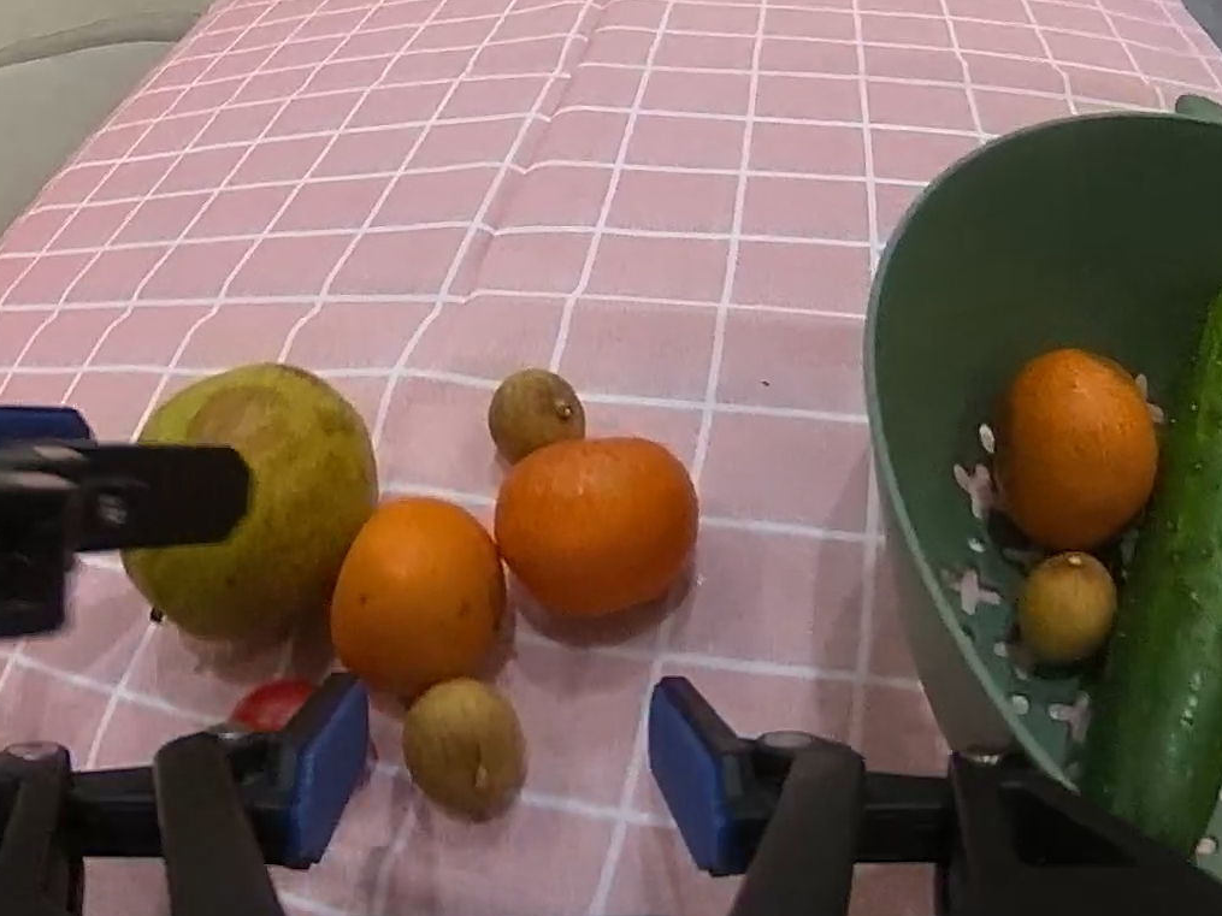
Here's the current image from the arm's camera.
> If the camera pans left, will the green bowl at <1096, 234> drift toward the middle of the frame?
no
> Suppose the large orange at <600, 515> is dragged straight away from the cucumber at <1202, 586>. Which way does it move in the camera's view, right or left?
left
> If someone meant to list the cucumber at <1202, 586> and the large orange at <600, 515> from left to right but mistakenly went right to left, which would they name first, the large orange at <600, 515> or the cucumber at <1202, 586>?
the cucumber
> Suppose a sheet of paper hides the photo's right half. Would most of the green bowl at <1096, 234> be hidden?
yes
